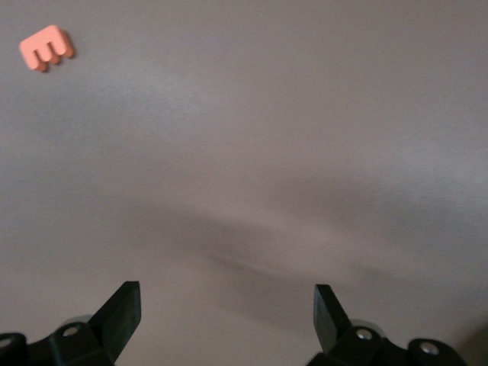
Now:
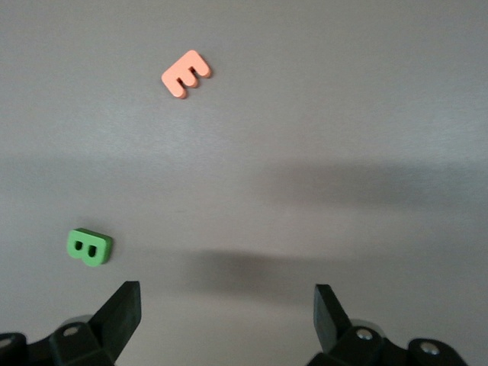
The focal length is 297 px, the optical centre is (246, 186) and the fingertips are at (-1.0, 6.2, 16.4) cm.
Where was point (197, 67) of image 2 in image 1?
[56, 44]
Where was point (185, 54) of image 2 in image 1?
[46, 28]
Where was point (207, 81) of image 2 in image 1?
[67, 60]
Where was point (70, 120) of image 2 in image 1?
out of view
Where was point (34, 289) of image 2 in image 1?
out of view
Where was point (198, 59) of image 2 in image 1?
[58, 36]
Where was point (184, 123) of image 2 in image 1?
[40, 98]
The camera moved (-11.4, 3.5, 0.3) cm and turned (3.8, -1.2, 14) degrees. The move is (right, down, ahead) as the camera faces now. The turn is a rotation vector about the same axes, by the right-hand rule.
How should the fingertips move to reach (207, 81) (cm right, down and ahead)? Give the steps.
Same point in image 1: (67, 60)
Lens distortion: small
Without the rotation = (67, 60) rotated by (-3.8, 1.2, -14) degrees = (57, 128)
Shift in x = 57 - 207 = -150 px
Pixels from centre = 57 - 246 = -189 px
Depth = (focal length · move right - pixels from centre · move ahead) / shift = (297 · (-11.4) - (-189) · 0.3) / (-150) = (-3385.8 - (-56.7)) / (-150) = -3329.1 / (-150) = 22.2 cm
Right of the camera = (x - centre x) · depth / focal length = (207 - 246) · 22.2 / 297 = -2.9 cm
Down from the camera = (y - centre y) · depth / focal length = (81 - 186) · 22.2 / 297 = -7.8 cm
From the fingertips = (right, down, depth) - fingertips = (-2.9, -7.8, 22.2) - (-1.0, 6.2, 16.4) = (-1.9, -14.0, 5.8) cm
Between the fingers? no
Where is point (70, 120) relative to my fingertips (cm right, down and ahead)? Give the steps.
Same point in image 1: out of view, so can't triangulate
Estimated depth ≈ 22.8 cm
Right of the camera ≈ -13.7 cm
Down from the camera ≈ -5.1 cm
From the fingertips = (right, down, depth) - fingertips = (-13.7, -5.1, 22.8) - (-1.0, 6.2, 16.4) = (-12.7, -11.3, 6.4) cm
Between the fingers? no
